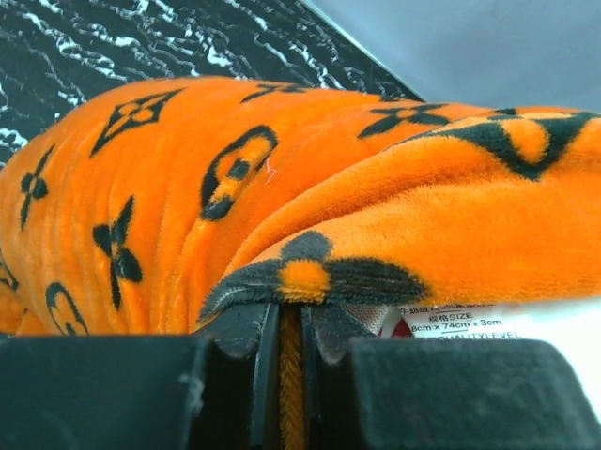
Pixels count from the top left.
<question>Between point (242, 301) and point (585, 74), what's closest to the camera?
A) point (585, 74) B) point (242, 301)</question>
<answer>B) point (242, 301)</answer>
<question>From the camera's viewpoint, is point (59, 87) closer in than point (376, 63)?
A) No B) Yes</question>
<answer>B) Yes</answer>
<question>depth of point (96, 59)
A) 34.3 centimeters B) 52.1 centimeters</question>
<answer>B) 52.1 centimeters</answer>
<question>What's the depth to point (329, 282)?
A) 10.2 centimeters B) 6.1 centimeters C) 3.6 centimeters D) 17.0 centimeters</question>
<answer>A) 10.2 centimeters</answer>
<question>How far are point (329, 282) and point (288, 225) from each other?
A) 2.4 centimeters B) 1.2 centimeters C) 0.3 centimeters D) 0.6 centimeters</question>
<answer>A) 2.4 centimeters</answer>
